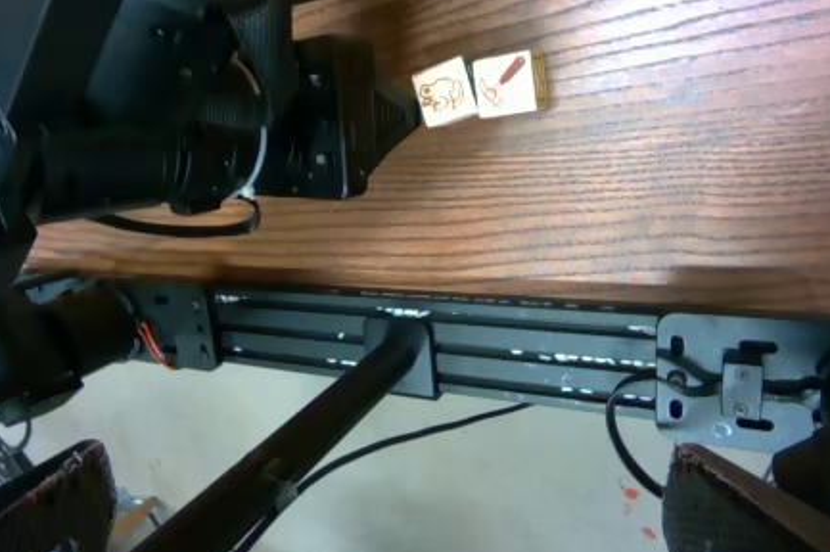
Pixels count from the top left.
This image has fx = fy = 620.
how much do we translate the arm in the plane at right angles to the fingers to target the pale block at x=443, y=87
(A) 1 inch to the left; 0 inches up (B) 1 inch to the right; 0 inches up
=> B
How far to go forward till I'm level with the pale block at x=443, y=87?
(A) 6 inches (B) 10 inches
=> B
